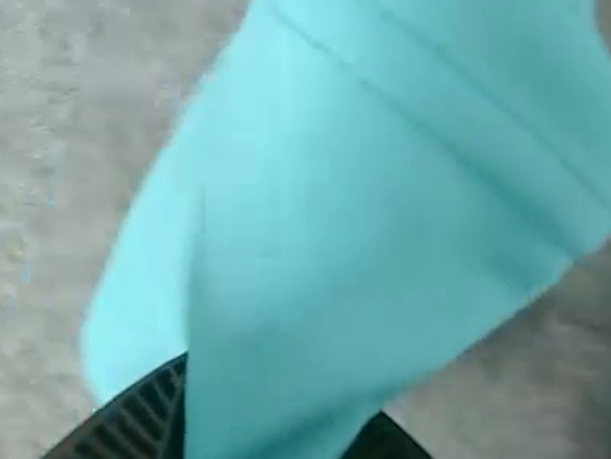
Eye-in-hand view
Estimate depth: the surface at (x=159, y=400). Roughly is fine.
12 centimeters
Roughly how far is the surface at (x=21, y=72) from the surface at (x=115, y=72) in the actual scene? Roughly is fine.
3 centimeters
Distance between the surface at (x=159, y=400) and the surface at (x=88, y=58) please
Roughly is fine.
14 centimeters
